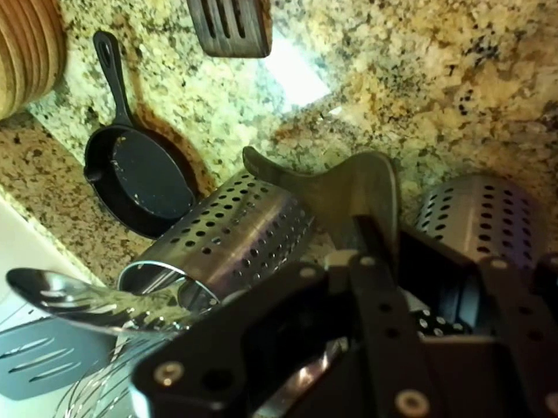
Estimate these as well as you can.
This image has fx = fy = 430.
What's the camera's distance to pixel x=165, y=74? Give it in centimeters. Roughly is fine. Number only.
47
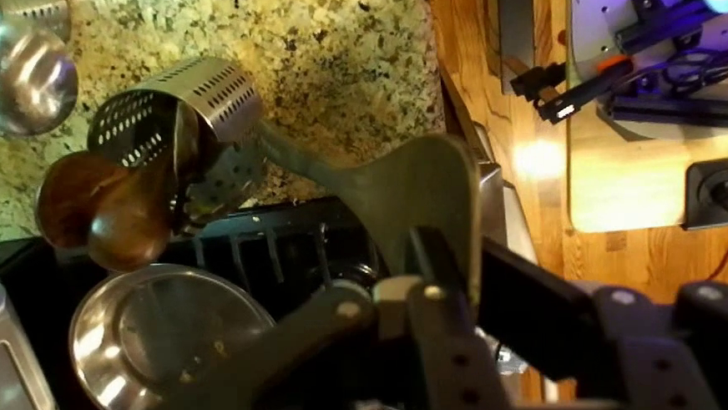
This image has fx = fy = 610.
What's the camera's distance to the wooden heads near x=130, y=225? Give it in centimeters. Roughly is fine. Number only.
52
